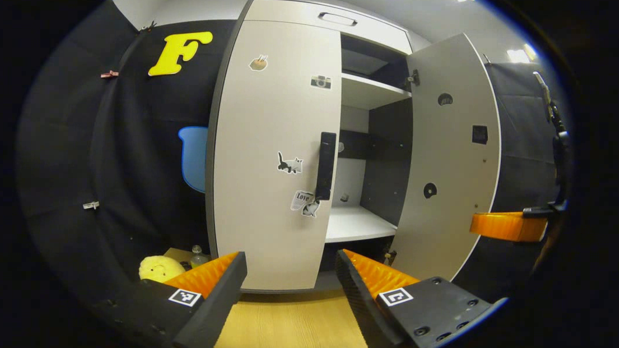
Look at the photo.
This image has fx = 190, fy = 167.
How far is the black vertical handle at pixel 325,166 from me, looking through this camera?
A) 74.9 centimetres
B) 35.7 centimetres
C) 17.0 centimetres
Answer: B) 35.7 centimetres
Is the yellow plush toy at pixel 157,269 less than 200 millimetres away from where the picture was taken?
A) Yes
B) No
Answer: B) No
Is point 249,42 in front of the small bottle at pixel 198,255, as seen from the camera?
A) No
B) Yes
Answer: B) Yes
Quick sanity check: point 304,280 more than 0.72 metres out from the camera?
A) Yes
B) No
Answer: B) No
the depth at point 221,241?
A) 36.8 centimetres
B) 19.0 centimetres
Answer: A) 36.8 centimetres
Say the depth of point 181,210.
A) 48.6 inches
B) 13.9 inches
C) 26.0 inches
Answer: C) 26.0 inches
